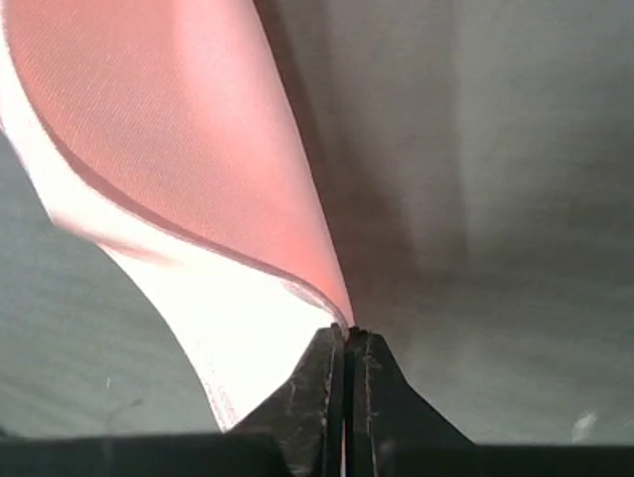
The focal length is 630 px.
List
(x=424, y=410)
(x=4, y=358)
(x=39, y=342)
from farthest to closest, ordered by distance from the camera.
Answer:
(x=4, y=358)
(x=39, y=342)
(x=424, y=410)

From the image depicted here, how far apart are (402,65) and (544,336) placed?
6.9 centimetres

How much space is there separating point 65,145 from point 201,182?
0.035 m

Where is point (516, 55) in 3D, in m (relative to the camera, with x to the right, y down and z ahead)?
(0.040, -0.036, 0.124)

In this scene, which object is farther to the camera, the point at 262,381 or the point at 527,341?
the point at 262,381

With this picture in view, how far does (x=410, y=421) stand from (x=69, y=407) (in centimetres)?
24.6

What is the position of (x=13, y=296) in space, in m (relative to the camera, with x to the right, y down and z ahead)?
(-0.135, 0.026, 0.290)

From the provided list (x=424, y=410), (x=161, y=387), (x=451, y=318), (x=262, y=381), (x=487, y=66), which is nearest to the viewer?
(x=424, y=410)

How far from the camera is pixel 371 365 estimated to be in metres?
0.114

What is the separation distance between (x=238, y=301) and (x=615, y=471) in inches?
6.43

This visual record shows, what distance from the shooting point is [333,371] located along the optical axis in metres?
0.111

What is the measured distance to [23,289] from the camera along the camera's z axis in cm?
28.3

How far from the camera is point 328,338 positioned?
135 millimetres

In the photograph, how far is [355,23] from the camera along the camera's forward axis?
145 millimetres

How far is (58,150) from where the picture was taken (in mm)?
163

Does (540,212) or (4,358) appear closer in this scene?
(540,212)

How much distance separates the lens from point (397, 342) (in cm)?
16.4

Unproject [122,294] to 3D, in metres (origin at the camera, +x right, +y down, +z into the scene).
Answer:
(-0.071, 0.021, 0.236)

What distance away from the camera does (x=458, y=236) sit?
14.4 centimetres

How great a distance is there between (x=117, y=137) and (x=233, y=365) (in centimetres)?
8.1

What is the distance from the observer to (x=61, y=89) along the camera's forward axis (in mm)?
166

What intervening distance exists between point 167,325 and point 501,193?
13.5cm

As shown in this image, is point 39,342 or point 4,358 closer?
point 39,342
